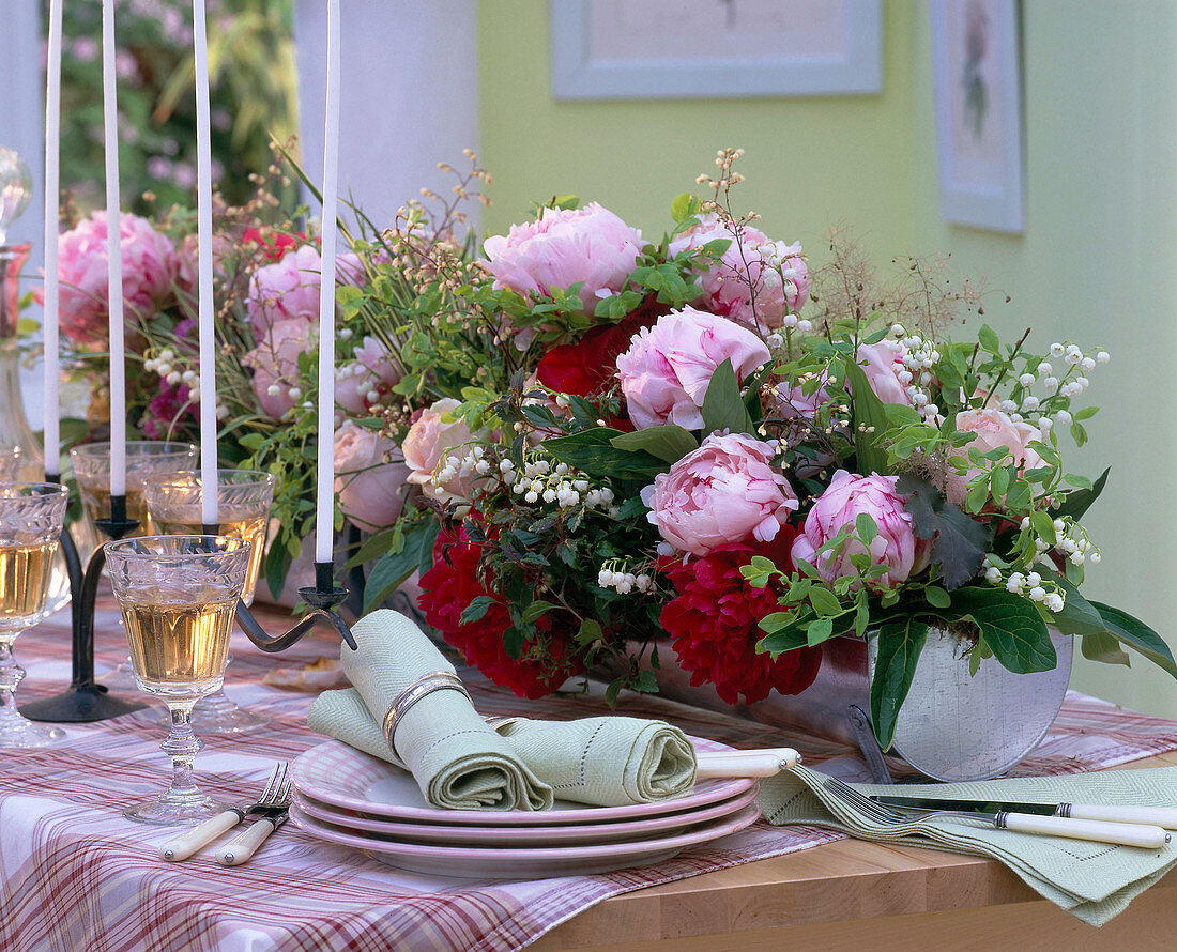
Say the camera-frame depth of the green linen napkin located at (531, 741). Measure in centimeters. around 98.8 cm
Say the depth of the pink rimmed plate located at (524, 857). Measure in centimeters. around 90.8 cm
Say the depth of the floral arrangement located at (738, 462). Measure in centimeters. around 104.8 cm
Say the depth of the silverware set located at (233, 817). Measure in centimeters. around 98.8 cm
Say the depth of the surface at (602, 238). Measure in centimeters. around 117.2 cm
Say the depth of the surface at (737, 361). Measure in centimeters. around 108.9 cm
